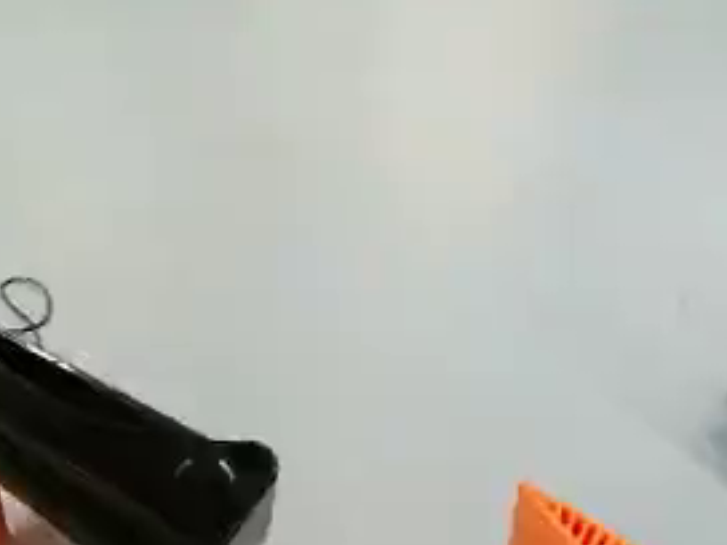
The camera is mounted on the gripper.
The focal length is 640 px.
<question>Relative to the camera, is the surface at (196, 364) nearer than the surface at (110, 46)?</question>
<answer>yes</answer>
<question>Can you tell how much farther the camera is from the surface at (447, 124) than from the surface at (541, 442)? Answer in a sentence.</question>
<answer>The surface at (447, 124) is 0.89 m farther back.</answer>
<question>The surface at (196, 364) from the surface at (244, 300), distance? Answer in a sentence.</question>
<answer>It comes to 0.21 m.</answer>
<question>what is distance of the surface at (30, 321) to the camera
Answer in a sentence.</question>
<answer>The surface at (30, 321) sits about 1.19 m away.</answer>
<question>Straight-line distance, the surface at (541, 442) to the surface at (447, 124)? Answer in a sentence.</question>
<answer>My estimate is 1.17 m.</answer>
